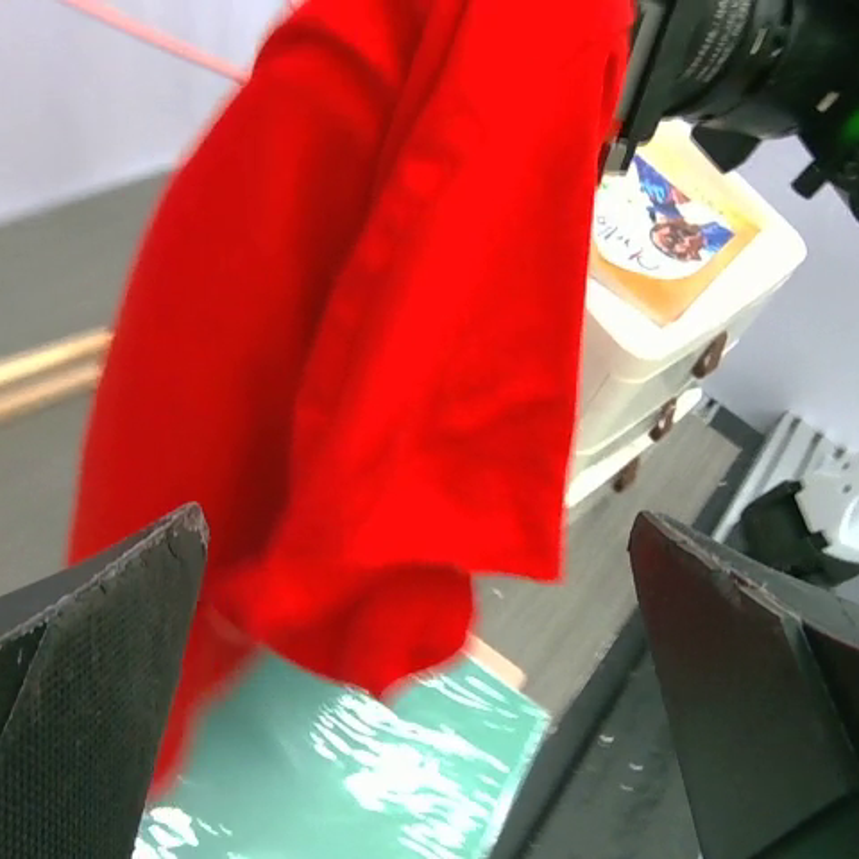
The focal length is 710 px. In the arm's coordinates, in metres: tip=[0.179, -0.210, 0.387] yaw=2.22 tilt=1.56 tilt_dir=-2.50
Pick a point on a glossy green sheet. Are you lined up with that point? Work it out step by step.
Glossy green sheet: at (306, 770)
Spot straight below the gripper: (261, 828)
Error right in the image ≈ 0.024 m
Error up in the image ≈ 0.035 m
Image right, in the arm's axes = (cos(yaw), sin(yaw)) = (cos(2.22), sin(2.22)) = (-0.605, 0.797)
Image up, in the arm's axes = (-sin(yaw), cos(yaw)) = (-0.797, -0.605)
Move = error right · image right + error up · image up = 0.024 · (-0.605, 0.797) + 0.035 · (-0.797, -0.605) = (-0.042, -0.002) m
Goal = tip + move = (0.179, -0.210) + (-0.042, -0.002) = (0.137, -0.212) m
Distance to move = √((-0.042)² + (-0.002)²) = 0.042 m
Lined up (within 0.02 m)? 0.042 ≥ 0.02, so no
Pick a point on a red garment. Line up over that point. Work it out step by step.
Red garment: at (342, 358)
Spot straight below the gripper: (261, 828)
Error right in the image ≈ -0.020 m (as if seen from straight overhead; perspective puts the point's pixel right of the landing spot)
Error up in the image ≈ 0.059 m
Image right, in the arm's axes = (cos(yaw), sin(yaw)) = (cos(2.22), sin(2.22)) = (-0.605, 0.797)
Image up, in the arm's axes = (-sin(yaw), cos(yaw)) = (-0.797, -0.605)
Move = error right · image right + error up · image up = -0.020 · (-0.605, 0.797) + 0.059 · (-0.797, -0.605) = (-0.035, -0.052) m
Goal = tip + move = (0.179, -0.210) + (-0.035, -0.052) = (0.144, -0.262) m
Distance to move = √((-0.035)² + (-0.052)²) = 0.063 m
Lined up already (within 0.02 m)? 0.063 ≥ 0.02, so no
